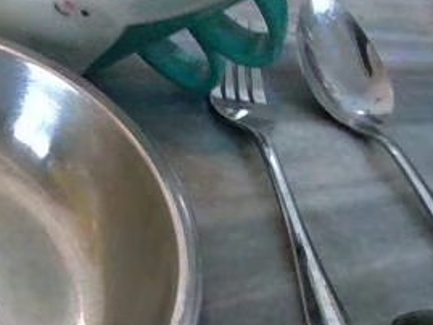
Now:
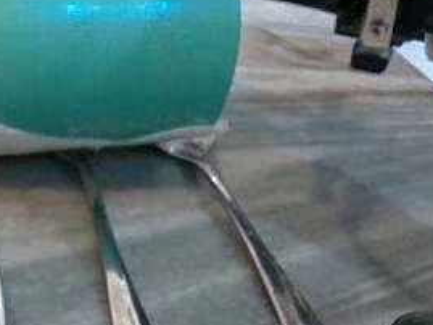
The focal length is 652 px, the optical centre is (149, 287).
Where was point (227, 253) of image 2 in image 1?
[414, 230]
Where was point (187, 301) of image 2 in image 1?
[373, 276]
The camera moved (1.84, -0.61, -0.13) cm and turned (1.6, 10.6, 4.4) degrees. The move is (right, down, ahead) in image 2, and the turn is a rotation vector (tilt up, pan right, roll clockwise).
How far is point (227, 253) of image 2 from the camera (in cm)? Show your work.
In image 1: (414, 230)
Lens distortion: small
Corrected for the turn = (414, 230) rotated by (-1.6, -10.6, -4.4) degrees = (277, 236)
Shift in x = 277 − 227 = 50 px
Pixels from centre = 277 − 149 = 128 px
Depth = (focal length × move right − pixels from centre × move ahead) ÷ shift = (652 × 1.84 − 128 × (-0.13)) ÷ 50 = (1199.68 − (-16.64)) ÷ 50 = 1216.32 ÷ 50 = 24.3 cm
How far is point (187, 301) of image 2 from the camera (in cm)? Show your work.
In image 1: (373, 276)
Lens distortion: small
Corrected for the turn = (373, 276) rotated by (-1.6, -10.6, -4.4) degrees = (244, 282)
Shift in x = 244 − 187 = 57 px
Pixels from centre = 244 − 149 = 95 px
Depth = (focal length × move right − pixels from centre × move ahead) ÷ shift = (652 × 1.84 − 95 × (-0.13)) ÷ 57 = (1199.68 − (-12.35)) ÷ 57 = 1212.03 ÷ 57 = 21.3 cm
